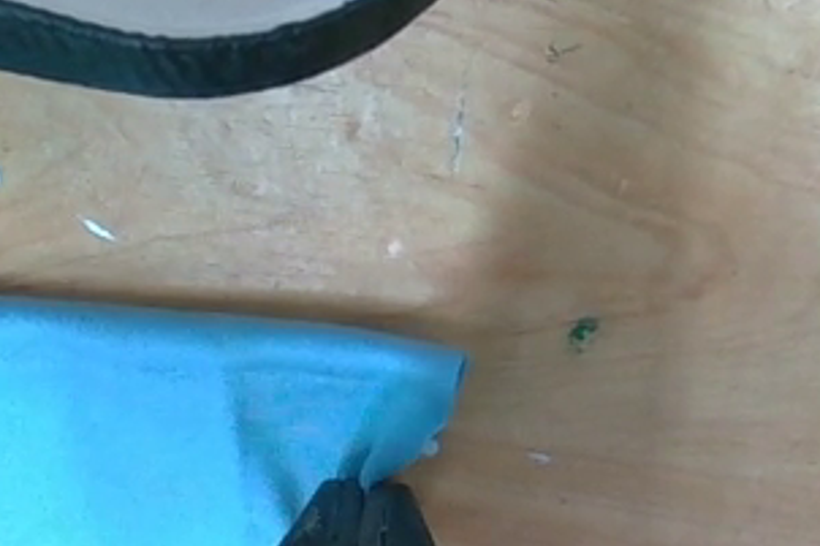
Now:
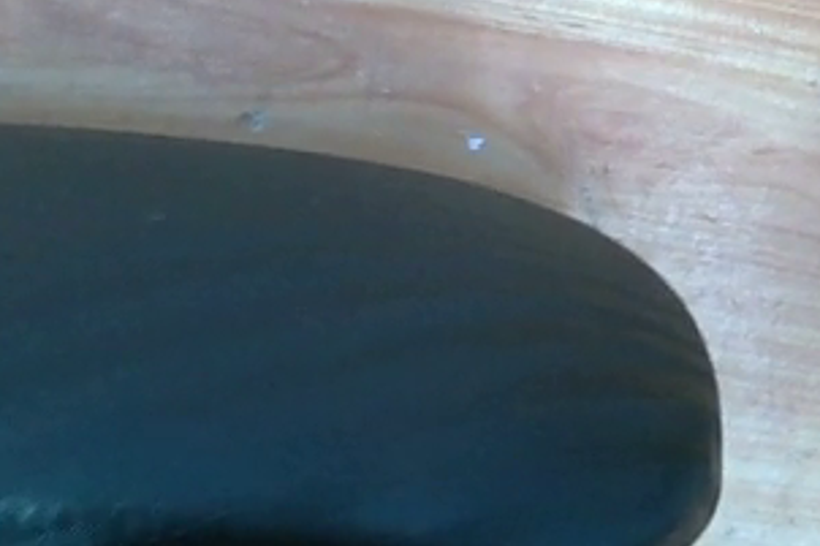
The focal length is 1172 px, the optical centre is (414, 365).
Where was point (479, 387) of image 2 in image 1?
out of view
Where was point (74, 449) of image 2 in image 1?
moved
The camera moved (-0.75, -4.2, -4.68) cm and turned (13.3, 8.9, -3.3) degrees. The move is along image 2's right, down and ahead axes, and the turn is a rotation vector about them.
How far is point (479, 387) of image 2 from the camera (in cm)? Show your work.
In image 1: out of view, so can't triangulate
Estimated depth ≈ 9.6 cm
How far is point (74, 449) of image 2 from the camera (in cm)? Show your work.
In image 1: it moved, so can't triangulate
Estimated depth ≈ 8.8 cm
